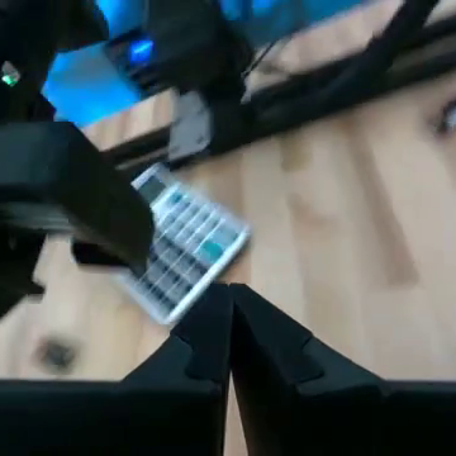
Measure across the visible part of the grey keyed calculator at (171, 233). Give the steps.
True size ≈ 13.4 cm
Edges: (124, 290), (204, 195)
Apparent size = √((204 - 124)² + (290 - 195)²) = 124 px
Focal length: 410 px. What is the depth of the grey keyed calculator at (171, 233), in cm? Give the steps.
Distance = focal length · true size / apparent size = 410 · 13.4 / 124 = 44.3 cm
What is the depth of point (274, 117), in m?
0.461
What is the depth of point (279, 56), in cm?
54.8
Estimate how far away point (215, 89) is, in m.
0.437
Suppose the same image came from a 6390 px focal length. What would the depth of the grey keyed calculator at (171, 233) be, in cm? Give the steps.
Distance = focal length · true size / apparent size = 6390 · 13.4 / 124 = 690.5 cm
